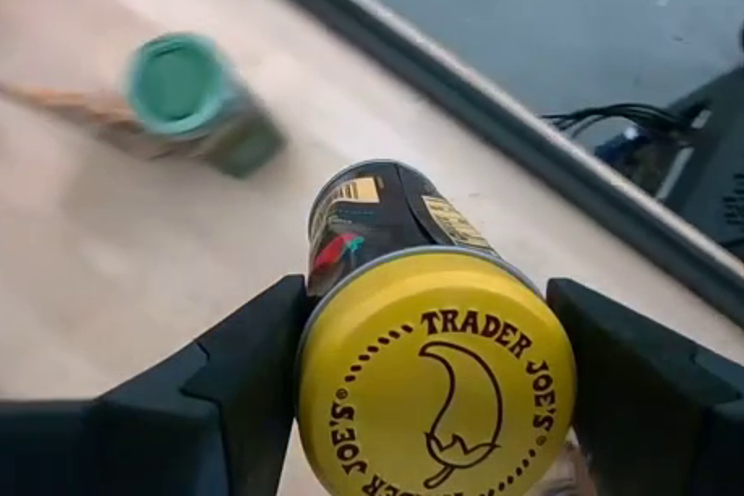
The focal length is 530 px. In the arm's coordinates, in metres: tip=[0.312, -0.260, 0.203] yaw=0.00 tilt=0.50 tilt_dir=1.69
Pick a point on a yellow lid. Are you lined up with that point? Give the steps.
Yellow lid: pixel (436, 367)
Going straight down, the gripper lands at: (430, 294)
Offset right in the picture ≈ 0.000 m
Offset up in the picture ≈ -0.010 m
Picture right, in the arm's axes = (cos(yaw), sin(yaw)) = (cos(0.00), sin(0.00)) = (1.000, 0.000)
Picture up, in the arm's axes = (-sin(yaw), cos(yaw)) = (0.000, 1.000)
Move = offset right × picture right + offset up × picture up = 0.000 × (1.000, 0.000) + (-0.010) × (0.000, 1.000) = (0.000, -0.010) m
New position = tip + move = (0.312, -0.260) + (0.000, -0.010) = (0.312, -0.270) m
Length of the move = √(0.000² + (-0.010)²) = 0.010 m
Lined up (within 0.02 m)? 0.010 < 0.02, so yes
